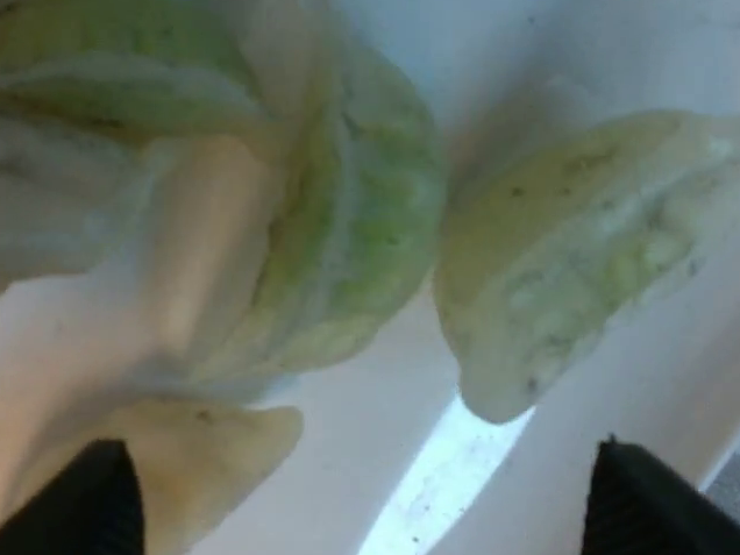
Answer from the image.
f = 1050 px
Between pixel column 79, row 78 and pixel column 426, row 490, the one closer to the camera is pixel column 79, row 78.
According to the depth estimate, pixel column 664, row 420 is 19 cm from the camera.
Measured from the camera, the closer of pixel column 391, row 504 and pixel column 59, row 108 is pixel column 59, row 108.
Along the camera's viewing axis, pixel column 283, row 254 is 15 cm out.
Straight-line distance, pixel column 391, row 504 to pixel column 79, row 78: 9 cm.
